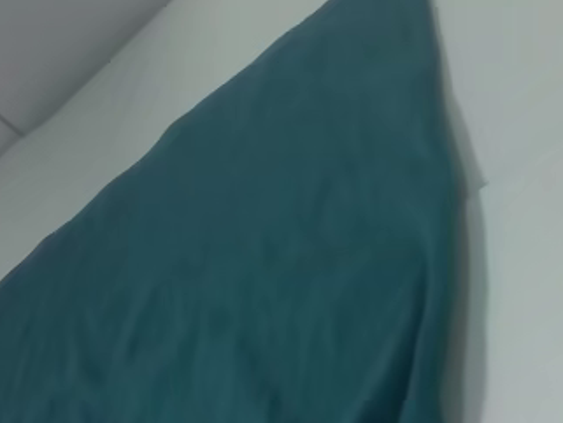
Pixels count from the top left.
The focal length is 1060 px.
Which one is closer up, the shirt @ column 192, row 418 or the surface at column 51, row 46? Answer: shirt @ column 192, row 418
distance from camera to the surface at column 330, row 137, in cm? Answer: 55.0
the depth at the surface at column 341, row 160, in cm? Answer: 52.6
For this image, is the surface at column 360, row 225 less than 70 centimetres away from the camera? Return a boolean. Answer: true
